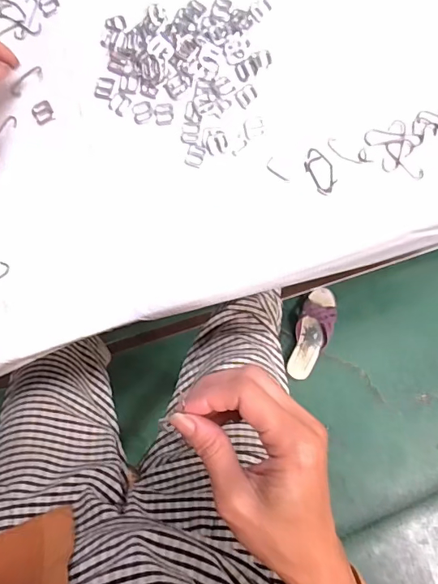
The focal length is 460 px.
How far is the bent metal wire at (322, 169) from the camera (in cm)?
36.2
